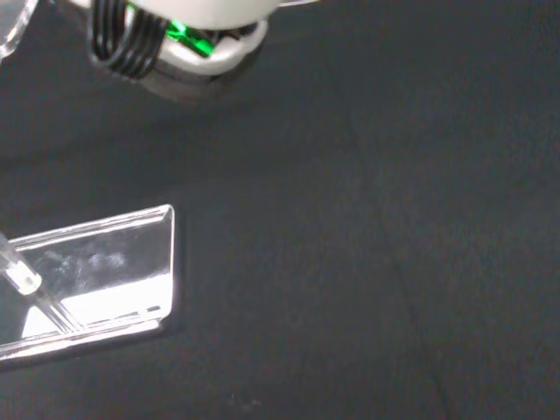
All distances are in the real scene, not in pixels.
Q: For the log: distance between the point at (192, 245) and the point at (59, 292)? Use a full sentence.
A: Measured in 3D, the distance from the point at (192, 245) to the point at (59, 292) is 96 mm.
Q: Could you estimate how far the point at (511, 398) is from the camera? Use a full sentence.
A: From the viewpoint of this photo, the point at (511, 398) is 276 mm away.
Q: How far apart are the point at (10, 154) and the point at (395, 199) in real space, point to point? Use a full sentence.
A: Going straight from the point at (10, 154) to the point at (395, 199) covers 354 mm.
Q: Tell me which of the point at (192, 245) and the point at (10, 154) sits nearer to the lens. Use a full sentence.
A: Between the point at (10, 154) and the point at (192, 245), the nearer to the camera turns out to be the point at (192, 245).
